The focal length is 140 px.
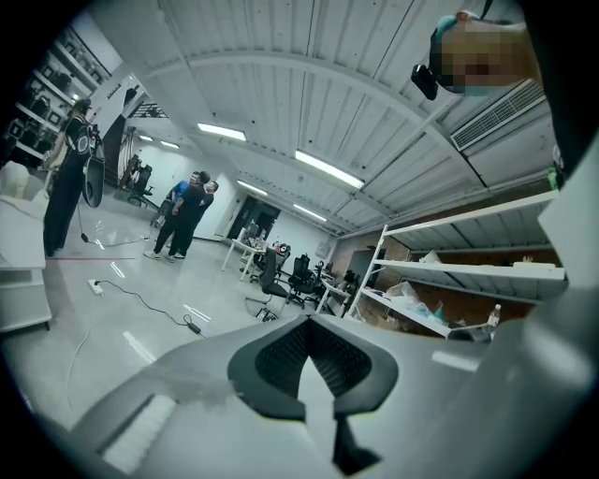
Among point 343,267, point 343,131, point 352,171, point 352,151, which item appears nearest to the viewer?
point 343,131

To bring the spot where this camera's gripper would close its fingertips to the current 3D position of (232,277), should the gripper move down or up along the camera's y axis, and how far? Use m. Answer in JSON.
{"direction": "down", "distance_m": 0.655}

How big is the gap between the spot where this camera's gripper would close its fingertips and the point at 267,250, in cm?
206.6

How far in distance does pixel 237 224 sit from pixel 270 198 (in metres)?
1.40

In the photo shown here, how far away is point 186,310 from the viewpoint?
1121 mm

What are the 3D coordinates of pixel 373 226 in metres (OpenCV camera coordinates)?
(1.782, -0.407, 3.292)

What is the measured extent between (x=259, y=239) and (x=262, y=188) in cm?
188.3

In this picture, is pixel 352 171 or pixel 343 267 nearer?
pixel 352 171

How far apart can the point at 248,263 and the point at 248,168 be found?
3050 mm

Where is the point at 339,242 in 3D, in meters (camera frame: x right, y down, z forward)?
(1.302, -0.011, 4.898)

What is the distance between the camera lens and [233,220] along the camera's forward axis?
4576 mm

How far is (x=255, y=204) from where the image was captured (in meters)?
4.61

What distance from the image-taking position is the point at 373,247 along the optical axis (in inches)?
93.97

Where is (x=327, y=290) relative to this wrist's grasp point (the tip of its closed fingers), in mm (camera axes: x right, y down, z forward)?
(496, 921, 2677)

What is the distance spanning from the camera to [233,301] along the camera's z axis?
1.82 metres

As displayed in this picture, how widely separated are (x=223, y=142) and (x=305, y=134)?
201.0 centimetres

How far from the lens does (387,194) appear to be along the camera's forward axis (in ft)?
7.89

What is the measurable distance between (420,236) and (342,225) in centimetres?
320.4

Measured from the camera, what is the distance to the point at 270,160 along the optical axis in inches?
121.65

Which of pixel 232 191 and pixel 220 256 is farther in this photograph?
pixel 232 191

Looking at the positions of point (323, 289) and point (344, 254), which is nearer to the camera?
point (323, 289)

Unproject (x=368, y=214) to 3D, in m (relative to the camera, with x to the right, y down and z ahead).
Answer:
(1.766, -0.765, 3.548)

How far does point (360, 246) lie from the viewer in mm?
3743

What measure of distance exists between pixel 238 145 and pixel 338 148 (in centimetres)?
222.1

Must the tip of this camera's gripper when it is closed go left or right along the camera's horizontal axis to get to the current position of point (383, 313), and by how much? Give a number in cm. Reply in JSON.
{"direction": "right", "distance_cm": 118.1}

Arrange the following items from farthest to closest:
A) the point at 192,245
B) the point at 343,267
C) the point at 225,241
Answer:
1. the point at 225,241
2. the point at 343,267
3. the point at 192,245

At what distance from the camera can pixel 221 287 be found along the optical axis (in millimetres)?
2012
